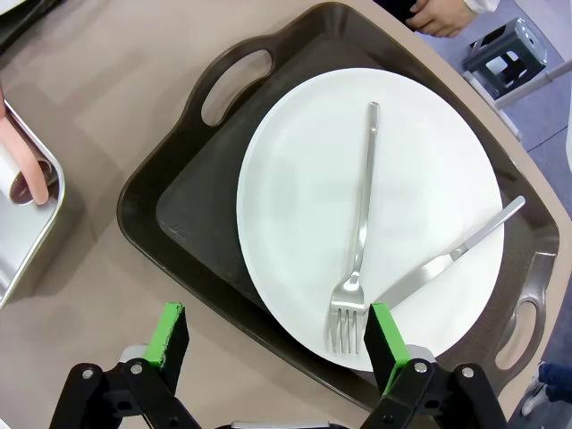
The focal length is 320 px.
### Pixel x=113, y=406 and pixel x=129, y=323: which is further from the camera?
In terms of distance to the camera, between pixel x=113, y=406 and pixel x=129, y=323 the larger belongs to pixel x=129, y=323.

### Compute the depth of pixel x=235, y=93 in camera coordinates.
From the viewpoint of this photo, pixel x=235, y=93 is 254 mm away.

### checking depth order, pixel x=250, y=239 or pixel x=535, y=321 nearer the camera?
Of the two, pixel x=250, y=239 and pixel x=535, y=321, the one nearest the camera is pixel x=250, y=239.

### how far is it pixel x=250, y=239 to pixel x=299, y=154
The distance from pixel x=250, y=239 to pixel x=299, y=154 is 76 mm.

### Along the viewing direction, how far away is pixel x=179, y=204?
The z-distance from the camera to pixel x=179, y=204 is 235 mm.

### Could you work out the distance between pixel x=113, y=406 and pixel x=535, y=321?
The straight-line distance between pixel x=113, y=406 and pixel x=535, y=321 is 413 mm.

